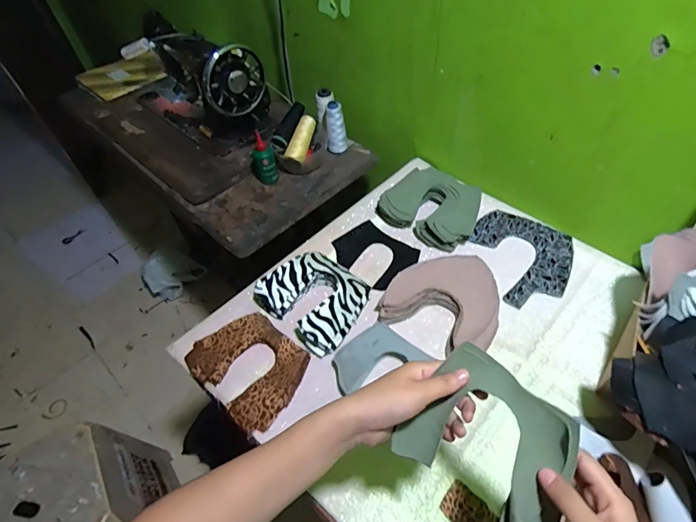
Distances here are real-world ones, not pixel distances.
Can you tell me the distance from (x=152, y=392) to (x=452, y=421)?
1.297 m

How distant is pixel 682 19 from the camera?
465 millimetres

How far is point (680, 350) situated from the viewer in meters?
0.458

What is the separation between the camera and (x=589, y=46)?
1.785ft

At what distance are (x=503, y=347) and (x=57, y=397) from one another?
1383 millimetres

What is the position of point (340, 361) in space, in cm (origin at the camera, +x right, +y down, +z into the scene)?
(-1.0, 14.8, 62.5)

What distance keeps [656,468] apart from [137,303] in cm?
164.8

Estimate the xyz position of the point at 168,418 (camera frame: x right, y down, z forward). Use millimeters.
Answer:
(-533, 470, 1298)

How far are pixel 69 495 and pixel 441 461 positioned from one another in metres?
0.762

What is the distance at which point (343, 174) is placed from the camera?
931mm

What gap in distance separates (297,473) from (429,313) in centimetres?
36.7

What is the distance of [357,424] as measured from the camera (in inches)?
14.33

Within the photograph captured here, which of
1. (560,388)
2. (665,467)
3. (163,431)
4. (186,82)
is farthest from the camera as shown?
(163,431)

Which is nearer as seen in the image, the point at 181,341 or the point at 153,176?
the point at 181,341

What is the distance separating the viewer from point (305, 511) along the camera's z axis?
1105 millimetres

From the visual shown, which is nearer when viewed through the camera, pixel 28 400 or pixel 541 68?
pixel 541 68

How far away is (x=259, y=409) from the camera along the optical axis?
1.952ft

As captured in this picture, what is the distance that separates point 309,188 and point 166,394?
93.7 cm

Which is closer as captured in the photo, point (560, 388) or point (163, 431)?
point (560, 388)

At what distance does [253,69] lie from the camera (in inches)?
34.16

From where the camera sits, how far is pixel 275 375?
0.623 m

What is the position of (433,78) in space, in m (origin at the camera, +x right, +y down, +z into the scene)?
(0.158, -0.335, 0.770)

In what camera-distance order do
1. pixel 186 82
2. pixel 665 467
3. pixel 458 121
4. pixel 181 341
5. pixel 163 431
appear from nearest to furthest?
pixel 665 467
pixel 181 341
pixel 458 121
pixel 186 82
pixel 163 431
